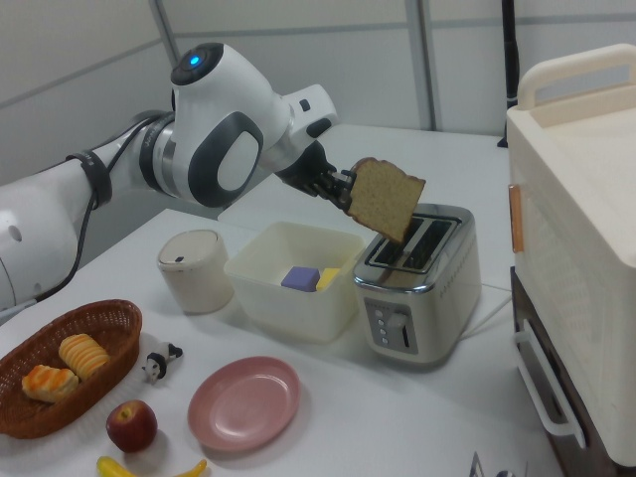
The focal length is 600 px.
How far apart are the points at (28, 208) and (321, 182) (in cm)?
42.3
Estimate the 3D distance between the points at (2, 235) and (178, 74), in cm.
27.0
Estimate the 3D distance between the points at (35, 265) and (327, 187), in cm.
44.6
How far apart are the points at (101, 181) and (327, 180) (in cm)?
30.5
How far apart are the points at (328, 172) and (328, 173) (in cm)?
0.2
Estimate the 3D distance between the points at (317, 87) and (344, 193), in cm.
16.1
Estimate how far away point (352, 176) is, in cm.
84.8
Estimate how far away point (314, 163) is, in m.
0.815
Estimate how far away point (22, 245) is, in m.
0.518
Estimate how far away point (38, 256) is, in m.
0.529
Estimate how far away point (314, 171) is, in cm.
82.2
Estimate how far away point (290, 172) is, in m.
0.806
